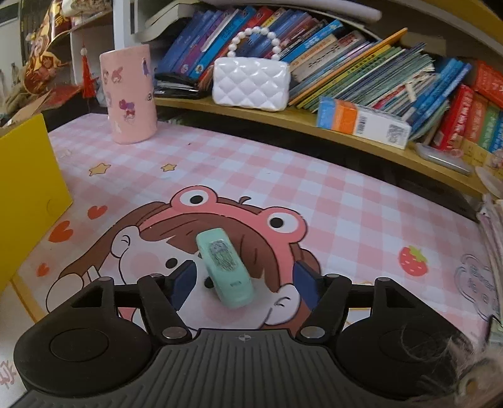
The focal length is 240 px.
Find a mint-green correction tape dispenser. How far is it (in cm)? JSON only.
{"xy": [224, 267], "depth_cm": 13.7}
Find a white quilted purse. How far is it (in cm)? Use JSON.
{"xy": [251, 83], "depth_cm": 33.9}
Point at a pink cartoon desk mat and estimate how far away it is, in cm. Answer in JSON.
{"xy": [346, 204], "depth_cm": 25.3}
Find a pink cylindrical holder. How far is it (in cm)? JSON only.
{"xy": [127, 94], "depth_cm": 30.5}
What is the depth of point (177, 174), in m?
0.29
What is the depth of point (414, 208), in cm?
25.3
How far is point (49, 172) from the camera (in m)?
0.19
